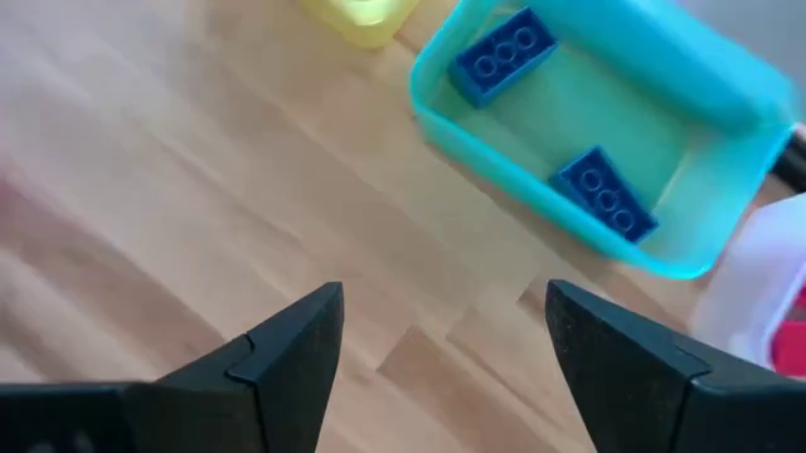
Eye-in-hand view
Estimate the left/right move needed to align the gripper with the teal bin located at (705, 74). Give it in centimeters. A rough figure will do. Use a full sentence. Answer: The horizontal offset in the image from the tool tip to the teal bin located at (705, 74) is 17 centimeters to the right.
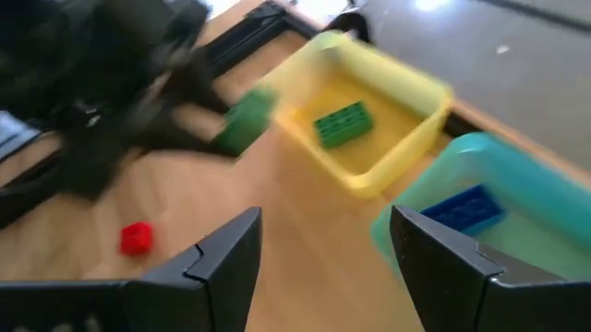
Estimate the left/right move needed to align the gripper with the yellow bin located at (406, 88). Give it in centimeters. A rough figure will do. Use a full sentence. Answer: The horizontal offset in the image from the tool tip to the yellow bin located at (406, 88) is 10 centimeters to the right.
